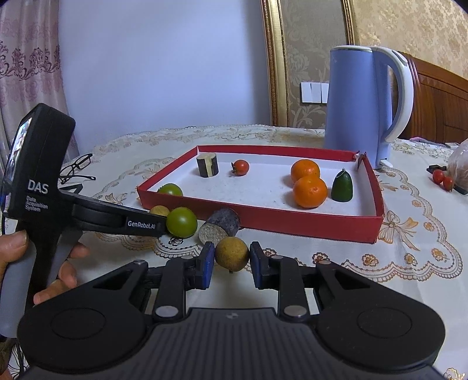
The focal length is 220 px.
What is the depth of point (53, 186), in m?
0.107
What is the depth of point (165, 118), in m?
1.043
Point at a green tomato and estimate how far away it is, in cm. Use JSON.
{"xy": [171, 189], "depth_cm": 29.1}
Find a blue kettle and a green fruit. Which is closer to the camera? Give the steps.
Blue kettle: at (359, 123), depth ≈ 32.9 cm
Green fruit: at (181, 222), depth ≈ 23.3 cm
Comparison: 23.3 < 32.9
Answer: green fruit
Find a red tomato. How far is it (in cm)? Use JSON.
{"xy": [241, 167], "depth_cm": 35.4}
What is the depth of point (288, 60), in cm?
75.8
